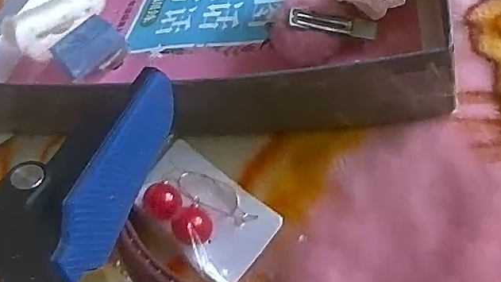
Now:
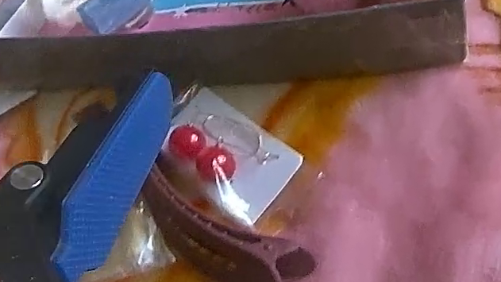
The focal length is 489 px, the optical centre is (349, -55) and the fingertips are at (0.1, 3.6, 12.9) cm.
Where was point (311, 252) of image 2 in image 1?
out of view
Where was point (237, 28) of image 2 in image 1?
[213, 77]
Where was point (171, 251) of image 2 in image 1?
out of view
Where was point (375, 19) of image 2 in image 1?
[357, 74]
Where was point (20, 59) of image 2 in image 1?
out of view
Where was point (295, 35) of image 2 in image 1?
[274, 86]
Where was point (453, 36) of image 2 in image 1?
[441, 89]
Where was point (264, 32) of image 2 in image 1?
[242, 81]
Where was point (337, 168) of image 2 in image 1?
[319, 229]
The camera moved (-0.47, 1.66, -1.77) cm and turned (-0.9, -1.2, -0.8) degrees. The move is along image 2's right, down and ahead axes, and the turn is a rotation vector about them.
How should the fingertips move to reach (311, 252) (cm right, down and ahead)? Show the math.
Same point in image 1: out of view, so can't triangulate
Depth ≈ 16.1 cm
Right of the camera ≈ -1.5 cm
Down from the camera ≈ 11.8 cm
From the fingertips = (right, down, depth) - fingertips = (-1.5, 11.8, 16.1) - (0.1, 3.6, 12.9) = (-1.6, 8.2, 3.2) cm
Between the fingers? no
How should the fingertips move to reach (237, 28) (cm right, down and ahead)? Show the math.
Same point in image 1: (213, 77)
Lens distortion: too large to triangulate
Depth ≈ 21.3 cm
Right of the camera = (x - centre x) * depth / focal length = (237 - 349) * 21.3 / 489 = -4.9 cm
Down from the camera = (y - centre y) * depth / focal length = (28 - (-55)) * 21.3 / 489 = 3.6 cm
From the fingertips = (right, down, depth) - fingertips = (-4.9, 3.6, 21.3) - (0.1, 3.6, 12.9) = (-5.0, 0.0, 8.4) cm
Between the fingers? no
